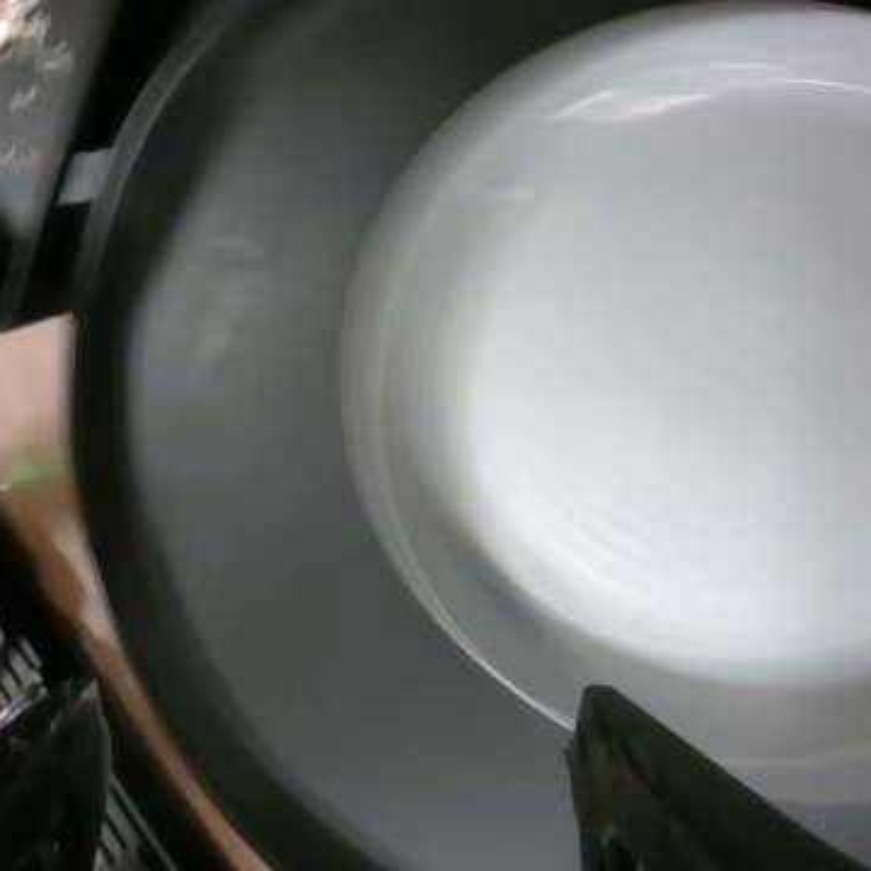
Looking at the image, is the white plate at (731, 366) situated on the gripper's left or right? Right
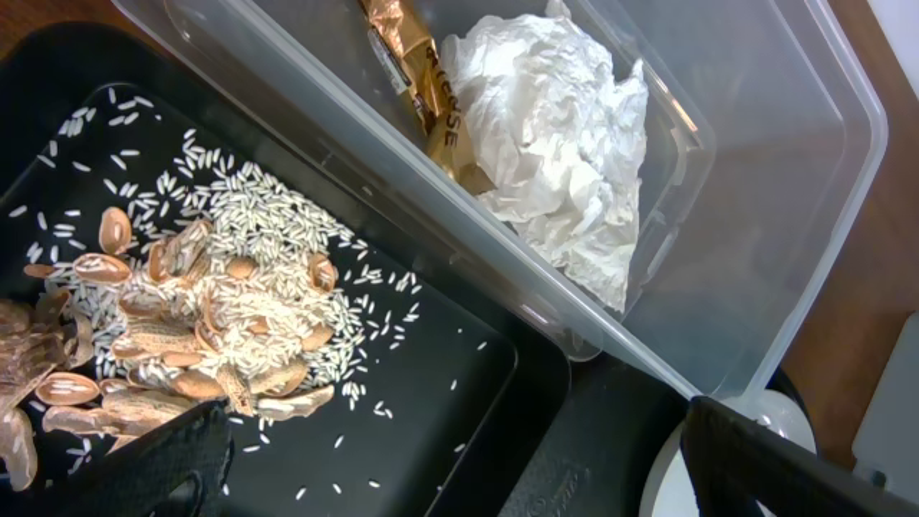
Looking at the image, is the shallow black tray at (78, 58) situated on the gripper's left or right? Left
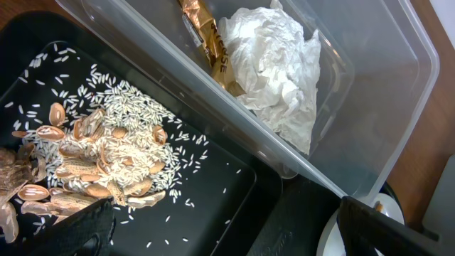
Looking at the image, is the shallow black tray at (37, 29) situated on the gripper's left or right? Left
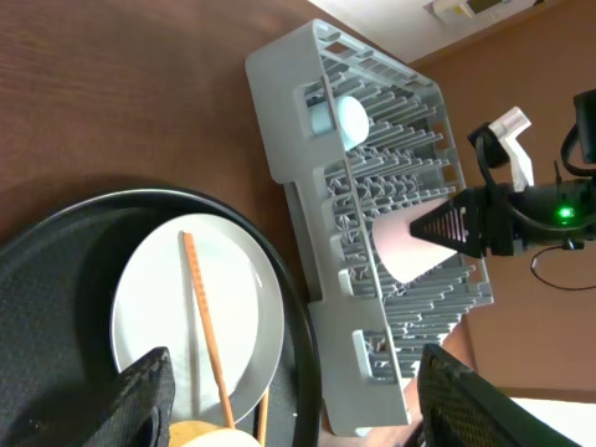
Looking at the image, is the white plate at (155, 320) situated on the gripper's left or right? Left
